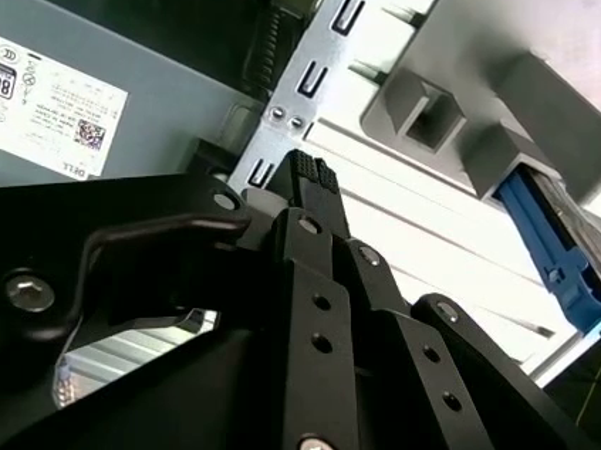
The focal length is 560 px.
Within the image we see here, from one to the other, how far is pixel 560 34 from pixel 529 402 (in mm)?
298

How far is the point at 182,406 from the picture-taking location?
0.235 ft

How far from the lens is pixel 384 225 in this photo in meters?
0.417

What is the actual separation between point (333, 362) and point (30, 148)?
6.69 inches

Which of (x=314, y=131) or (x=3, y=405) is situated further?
(x=314, y=131)

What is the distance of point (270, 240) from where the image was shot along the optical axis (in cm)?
12.1

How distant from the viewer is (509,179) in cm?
34.5

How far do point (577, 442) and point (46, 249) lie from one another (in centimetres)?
9.0

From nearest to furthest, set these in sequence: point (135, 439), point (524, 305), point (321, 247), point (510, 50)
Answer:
1. point (135, 439)
2. point (321, 247)
3. point (510, 50)
4. point (524, 305)

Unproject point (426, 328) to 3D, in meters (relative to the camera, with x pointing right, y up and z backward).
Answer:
(0.023, -0.019, -0.105)

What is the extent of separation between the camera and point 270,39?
260mm

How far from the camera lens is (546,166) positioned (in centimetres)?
33.8

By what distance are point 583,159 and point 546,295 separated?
0.767ft

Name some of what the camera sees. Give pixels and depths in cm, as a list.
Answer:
- disk (563,260): 27.7 cm

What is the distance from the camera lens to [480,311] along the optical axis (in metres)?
0.461

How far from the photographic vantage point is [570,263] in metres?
0.272

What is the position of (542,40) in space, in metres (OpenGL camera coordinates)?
(0.142, 0.109, -0.338)

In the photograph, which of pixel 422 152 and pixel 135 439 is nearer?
pixel 135 439
